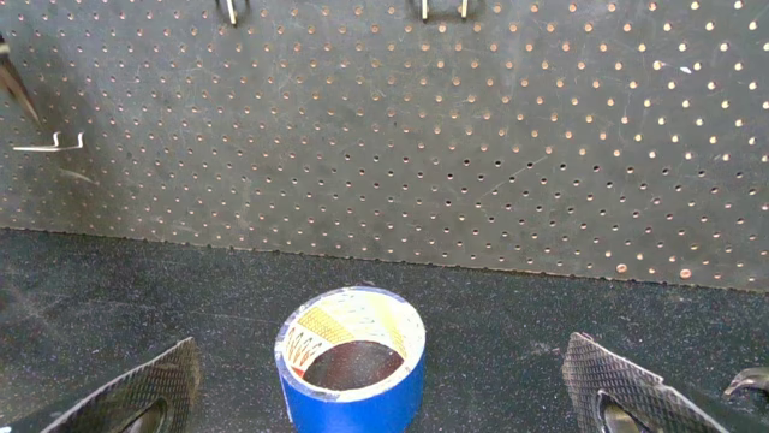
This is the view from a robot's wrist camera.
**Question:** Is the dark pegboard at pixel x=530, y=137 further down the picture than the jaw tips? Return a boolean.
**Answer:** False

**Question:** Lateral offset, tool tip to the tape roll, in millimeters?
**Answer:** 25 mm to the left

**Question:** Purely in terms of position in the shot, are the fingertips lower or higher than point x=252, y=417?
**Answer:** Higher

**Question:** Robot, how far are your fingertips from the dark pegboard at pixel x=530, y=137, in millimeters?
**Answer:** 261 mm

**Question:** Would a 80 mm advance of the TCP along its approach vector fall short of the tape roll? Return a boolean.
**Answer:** True

